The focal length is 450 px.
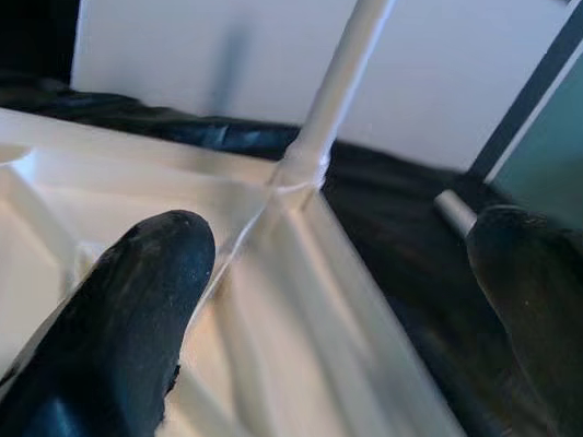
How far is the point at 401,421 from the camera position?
0.884 ft

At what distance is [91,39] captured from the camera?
0.50 metres

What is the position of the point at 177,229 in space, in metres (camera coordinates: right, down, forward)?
(-0.021, 0.002, 0.085)

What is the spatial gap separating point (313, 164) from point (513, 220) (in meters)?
0.30

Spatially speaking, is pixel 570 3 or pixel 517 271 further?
pixel 570 3

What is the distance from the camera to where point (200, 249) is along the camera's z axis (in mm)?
93

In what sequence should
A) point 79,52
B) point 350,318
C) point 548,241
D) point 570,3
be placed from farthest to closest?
1. point 570,3
2. point 79,52
3. point 350,318
4. point 548,241

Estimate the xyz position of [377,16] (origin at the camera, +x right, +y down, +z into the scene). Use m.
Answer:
(0.063, -0.148, 0.321)

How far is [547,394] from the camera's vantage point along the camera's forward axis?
0.245 ft

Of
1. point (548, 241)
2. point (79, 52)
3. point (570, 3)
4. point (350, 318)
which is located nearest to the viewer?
point (548, 241)

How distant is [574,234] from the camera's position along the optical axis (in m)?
0.08

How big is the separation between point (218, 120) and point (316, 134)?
9.81 inches

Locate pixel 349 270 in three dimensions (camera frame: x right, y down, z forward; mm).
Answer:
(43, 38, 329)

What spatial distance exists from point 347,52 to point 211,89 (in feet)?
0.93

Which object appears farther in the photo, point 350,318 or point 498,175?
point 498,175

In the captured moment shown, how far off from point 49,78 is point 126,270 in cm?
52.8

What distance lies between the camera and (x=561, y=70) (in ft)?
2.68

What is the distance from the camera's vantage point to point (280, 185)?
0.38 meters

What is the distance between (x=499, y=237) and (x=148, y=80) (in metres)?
0.53

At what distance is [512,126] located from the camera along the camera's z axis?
0.85 metres

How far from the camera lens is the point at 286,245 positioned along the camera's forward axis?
0.36 m

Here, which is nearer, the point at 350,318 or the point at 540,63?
the point at 350,318

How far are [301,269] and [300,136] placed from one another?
115mm
